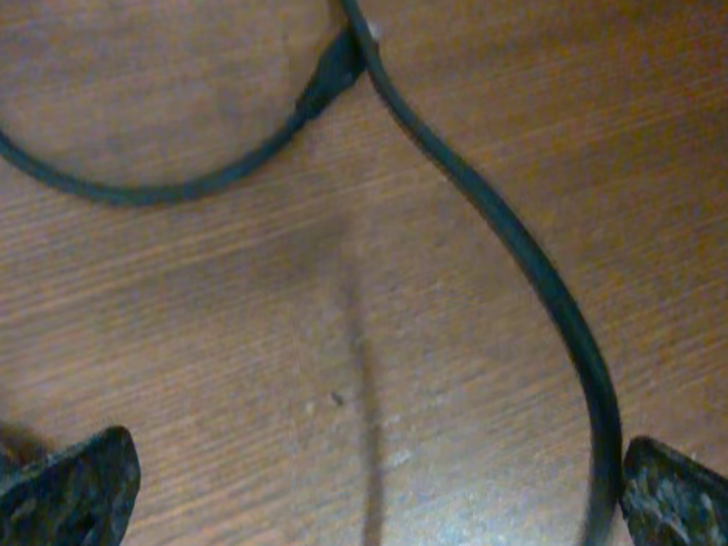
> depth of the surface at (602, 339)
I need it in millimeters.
About 188 millimeters from the camera.
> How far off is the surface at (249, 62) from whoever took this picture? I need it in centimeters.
Maybe 18.5 centimeters.
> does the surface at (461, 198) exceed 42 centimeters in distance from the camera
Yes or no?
no
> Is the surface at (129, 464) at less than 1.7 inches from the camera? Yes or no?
no
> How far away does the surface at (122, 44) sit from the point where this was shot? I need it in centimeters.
Close to 17.9 centimeters.
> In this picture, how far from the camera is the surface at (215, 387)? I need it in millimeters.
Maybe 166 millimeters.
